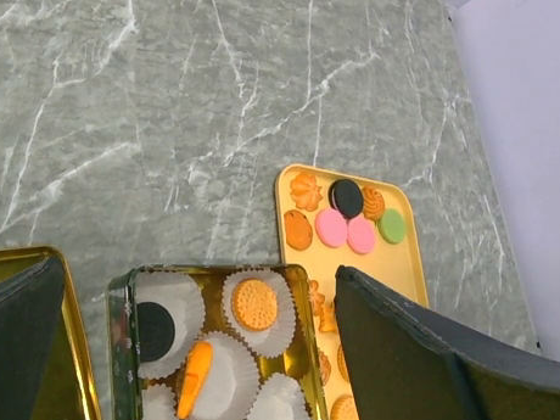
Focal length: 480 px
To get to the orange cookie at (297, 227), what vertical direction in the photo does the black cookie at (154, 320) need to move in?
up

If the black cookie at (154, 320) stays put, which way does the orange cookie at (297, 227) go to reach it, right or left?
left

Advancing 150 mm: do the gripper fingertips pass the orange cookie at (297, 227)?
no

